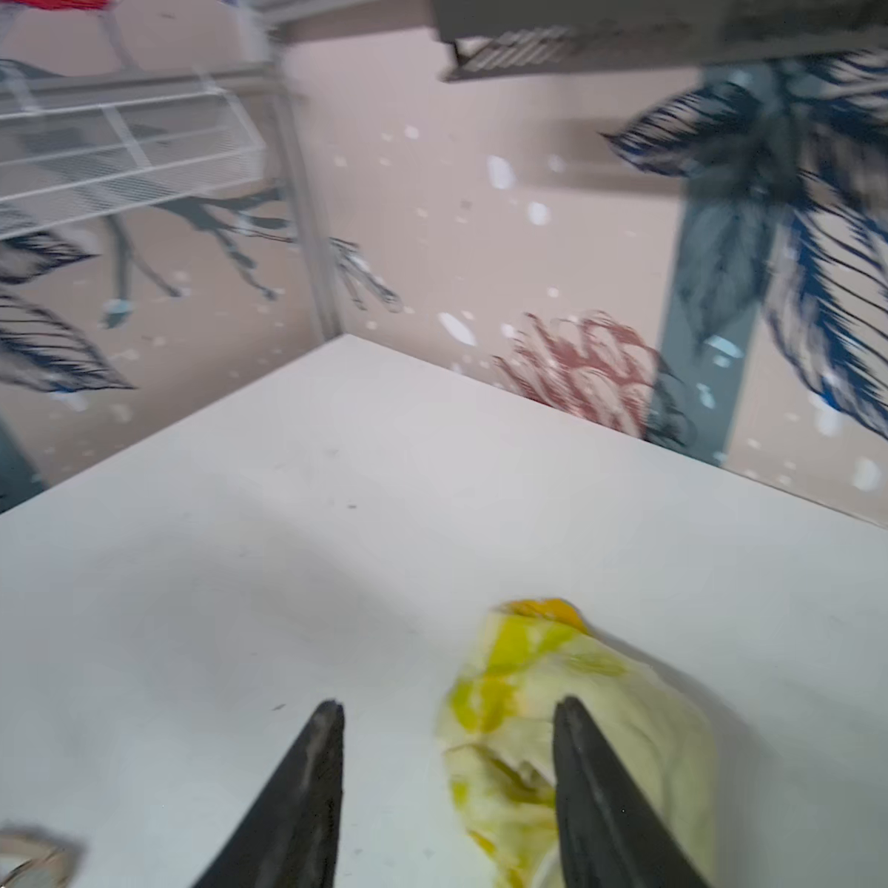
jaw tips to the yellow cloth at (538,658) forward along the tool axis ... 16 centimetres
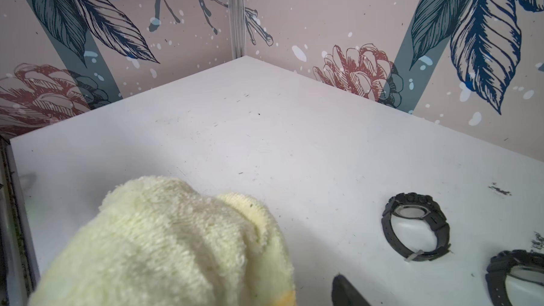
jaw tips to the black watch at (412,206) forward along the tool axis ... 16 centimetres
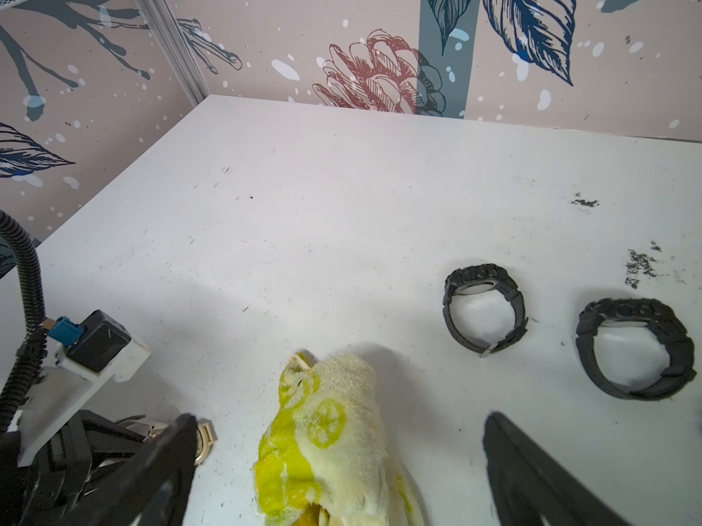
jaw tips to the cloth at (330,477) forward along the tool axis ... 5 centimetres
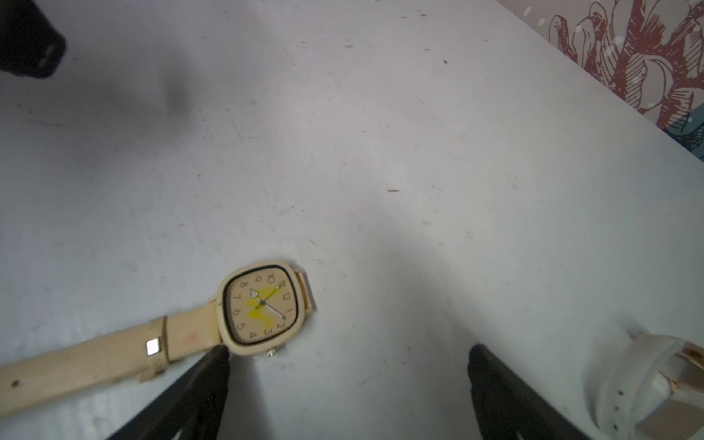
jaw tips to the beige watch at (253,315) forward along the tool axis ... 1 centimetre
